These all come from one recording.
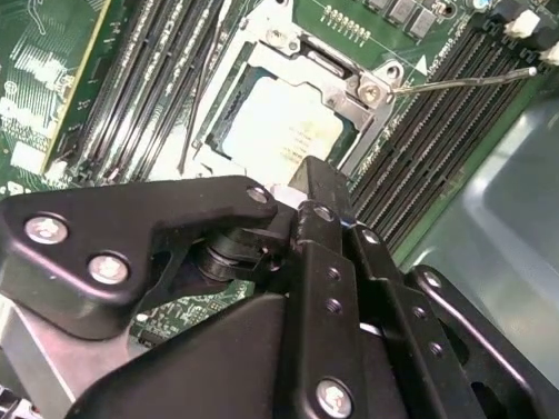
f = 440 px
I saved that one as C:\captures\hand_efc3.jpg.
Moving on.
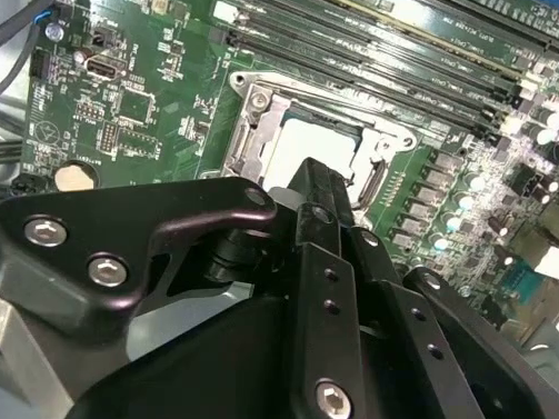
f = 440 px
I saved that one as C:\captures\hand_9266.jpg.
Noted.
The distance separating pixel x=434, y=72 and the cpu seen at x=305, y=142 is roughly 0.07 m.
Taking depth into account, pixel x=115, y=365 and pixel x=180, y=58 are 0.18 m apart.
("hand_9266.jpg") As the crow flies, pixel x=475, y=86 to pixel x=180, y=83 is 0.15 m.
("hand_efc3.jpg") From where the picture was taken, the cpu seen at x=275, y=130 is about 0.19 m away.
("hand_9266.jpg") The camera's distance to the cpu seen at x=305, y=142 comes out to 0.23 m.
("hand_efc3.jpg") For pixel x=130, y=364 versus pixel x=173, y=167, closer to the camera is pixel x=130, y=364.
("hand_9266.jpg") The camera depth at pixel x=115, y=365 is 0.07 m.
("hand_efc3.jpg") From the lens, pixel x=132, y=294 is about 0.07 m away.
